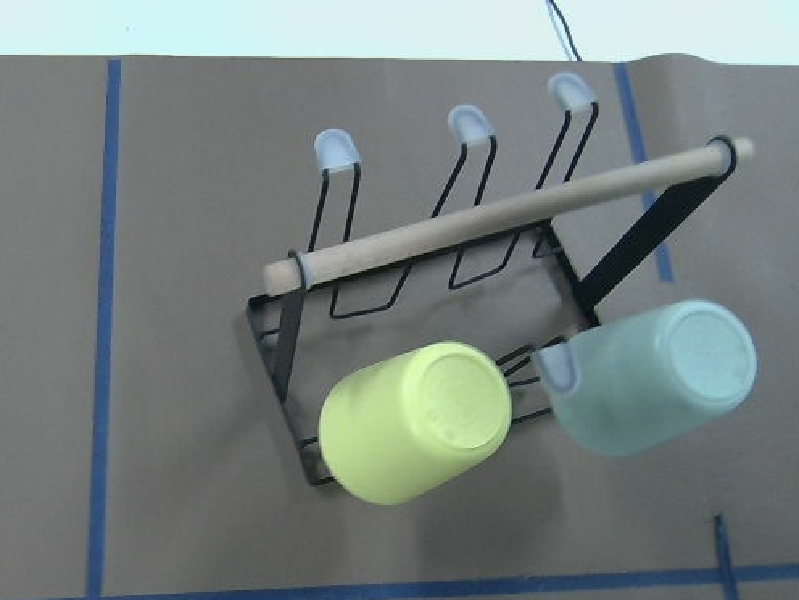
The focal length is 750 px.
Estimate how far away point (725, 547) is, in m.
0.488
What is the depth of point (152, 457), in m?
0.477
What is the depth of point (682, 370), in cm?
35.8
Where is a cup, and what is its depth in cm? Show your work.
Pixel: (414, 418)
Edge pixels: (385, 362), (445, 481)
Apparent size = √((445 − 385)² + (481 − 362)²) = 133 px
True size ≈ 6.2 cm
Distance = focal length × true size / apparent size = 750 × 6.2 / 133 = 35.0 cm
